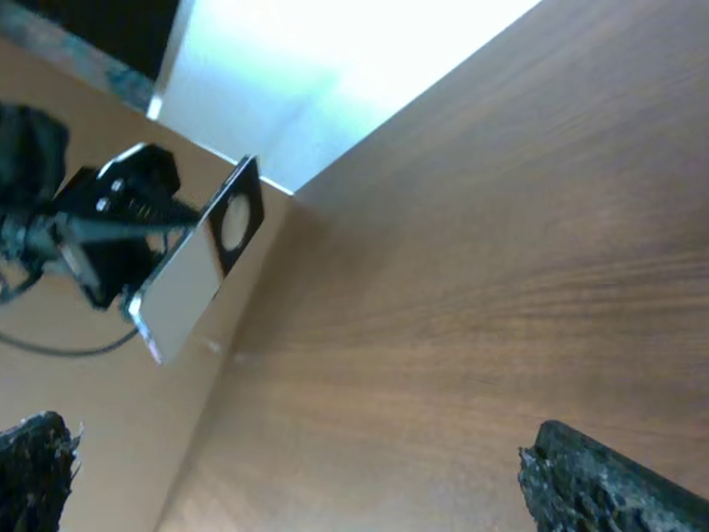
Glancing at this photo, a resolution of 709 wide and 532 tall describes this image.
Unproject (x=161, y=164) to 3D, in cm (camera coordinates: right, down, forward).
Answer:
(-16.5, -8.7, 39.5)

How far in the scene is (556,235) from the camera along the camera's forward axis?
0.385 m

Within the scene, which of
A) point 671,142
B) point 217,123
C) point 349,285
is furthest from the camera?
point 217,123

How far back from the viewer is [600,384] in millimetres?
298

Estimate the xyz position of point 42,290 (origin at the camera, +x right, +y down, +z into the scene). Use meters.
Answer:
(-0.603, 0.047, 0.864)

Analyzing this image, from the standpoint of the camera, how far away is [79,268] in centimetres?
32.9

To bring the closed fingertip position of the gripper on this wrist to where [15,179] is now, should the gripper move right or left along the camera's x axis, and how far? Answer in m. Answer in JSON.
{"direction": "left", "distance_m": 0.259}

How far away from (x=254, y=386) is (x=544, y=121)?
56.5 cm

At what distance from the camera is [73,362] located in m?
0.860

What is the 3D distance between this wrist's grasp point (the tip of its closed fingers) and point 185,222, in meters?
0.254

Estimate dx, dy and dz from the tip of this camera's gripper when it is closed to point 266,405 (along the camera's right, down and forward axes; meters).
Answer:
(-0.120, 0.172, 0.605)

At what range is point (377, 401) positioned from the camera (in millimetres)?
475

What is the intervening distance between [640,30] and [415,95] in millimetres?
389

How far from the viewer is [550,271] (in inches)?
14.67

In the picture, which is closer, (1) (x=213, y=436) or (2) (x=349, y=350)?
(2) (x=349, y=350)

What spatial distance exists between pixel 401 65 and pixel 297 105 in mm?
228

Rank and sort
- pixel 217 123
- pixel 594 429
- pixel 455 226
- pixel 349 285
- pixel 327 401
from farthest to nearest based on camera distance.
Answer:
pixel 217 123 > pixel 349 285 > pixel 327 401 > pixel 455 226 > pixel 594 429

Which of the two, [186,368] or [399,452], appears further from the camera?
[186,368]

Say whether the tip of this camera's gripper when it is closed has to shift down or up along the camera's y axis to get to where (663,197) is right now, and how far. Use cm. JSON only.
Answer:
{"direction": "up", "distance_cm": 7.8}

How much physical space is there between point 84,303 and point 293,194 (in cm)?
52.5

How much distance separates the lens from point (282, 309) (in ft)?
2.746

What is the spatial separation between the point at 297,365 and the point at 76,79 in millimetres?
814

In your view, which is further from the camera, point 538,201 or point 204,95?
point 204,95

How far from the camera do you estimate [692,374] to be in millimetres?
261

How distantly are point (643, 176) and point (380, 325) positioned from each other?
285 mm

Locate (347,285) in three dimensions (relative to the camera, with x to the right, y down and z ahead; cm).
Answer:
(-1.1, 2.7, 65.6)

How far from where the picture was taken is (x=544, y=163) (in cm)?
43.7
